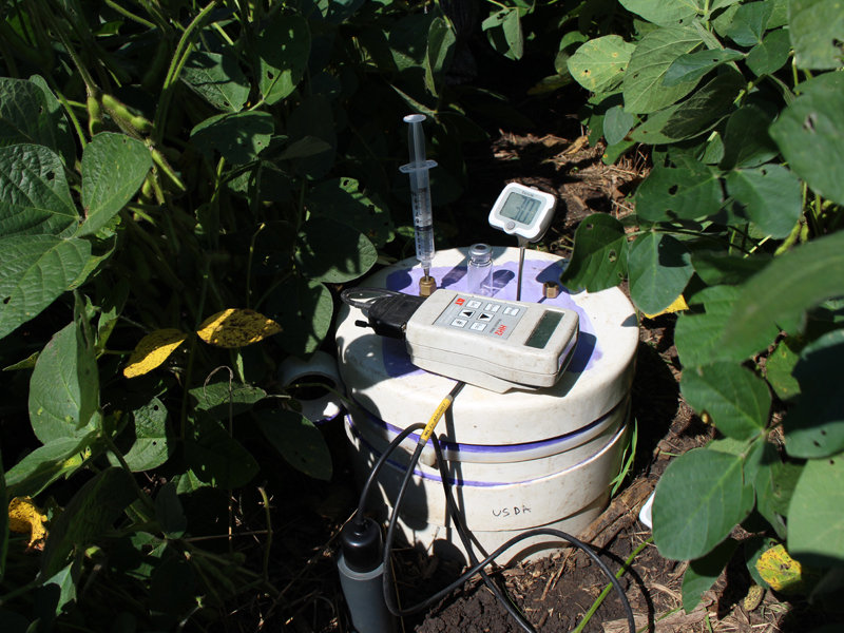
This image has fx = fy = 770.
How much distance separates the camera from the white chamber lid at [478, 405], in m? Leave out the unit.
0.606

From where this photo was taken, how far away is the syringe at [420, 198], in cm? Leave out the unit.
75.2

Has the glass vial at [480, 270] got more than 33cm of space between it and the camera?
Yes

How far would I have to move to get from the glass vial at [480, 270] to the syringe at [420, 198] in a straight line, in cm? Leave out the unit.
10.1

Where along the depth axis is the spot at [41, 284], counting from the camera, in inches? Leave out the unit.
18.9

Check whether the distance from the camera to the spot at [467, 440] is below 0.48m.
No

